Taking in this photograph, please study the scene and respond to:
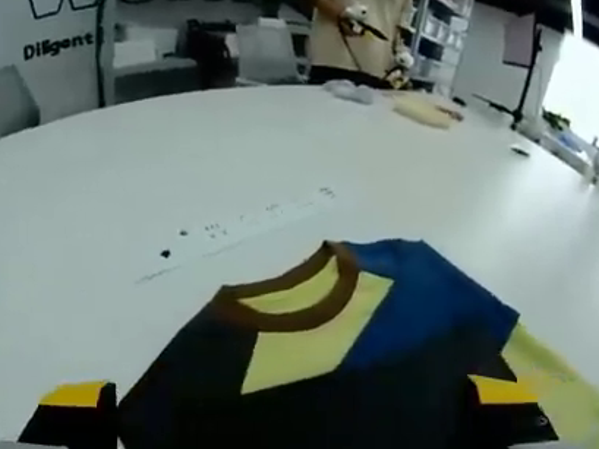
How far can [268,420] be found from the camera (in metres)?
0.17

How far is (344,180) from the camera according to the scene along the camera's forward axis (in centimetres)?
44.9

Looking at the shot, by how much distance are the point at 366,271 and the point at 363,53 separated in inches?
46.83

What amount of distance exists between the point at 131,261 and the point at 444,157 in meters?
0.65

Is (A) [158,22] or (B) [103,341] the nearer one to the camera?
(B) [103,341]

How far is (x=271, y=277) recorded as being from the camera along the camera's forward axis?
0.900ft

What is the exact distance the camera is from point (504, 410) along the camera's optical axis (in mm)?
62

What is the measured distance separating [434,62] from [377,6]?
3.24m

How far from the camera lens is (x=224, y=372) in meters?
0.19

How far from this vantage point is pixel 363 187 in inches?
17.41

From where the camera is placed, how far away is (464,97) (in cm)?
401.0

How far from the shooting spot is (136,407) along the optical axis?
0.505ft

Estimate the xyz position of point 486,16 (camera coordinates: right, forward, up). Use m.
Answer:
(2.800, 3.235, 3.167)

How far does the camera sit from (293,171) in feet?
1.47

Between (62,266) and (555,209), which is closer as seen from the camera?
(62,266)

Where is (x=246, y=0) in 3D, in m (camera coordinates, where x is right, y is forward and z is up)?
(-0.432, 2.160, 1.955)

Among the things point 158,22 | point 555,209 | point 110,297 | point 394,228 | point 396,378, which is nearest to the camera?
point 396,378

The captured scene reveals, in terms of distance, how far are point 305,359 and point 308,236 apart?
14.8 centimetres

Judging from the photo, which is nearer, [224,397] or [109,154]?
[224,397]

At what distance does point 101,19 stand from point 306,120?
2052 mm

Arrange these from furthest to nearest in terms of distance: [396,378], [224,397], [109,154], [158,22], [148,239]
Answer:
[158,22]
[109,154]
[148,239]
[396,378]
[224,397]

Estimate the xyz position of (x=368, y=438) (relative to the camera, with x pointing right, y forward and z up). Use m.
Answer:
(0.046, 0.162, -0.136)

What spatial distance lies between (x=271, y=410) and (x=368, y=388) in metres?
0.07
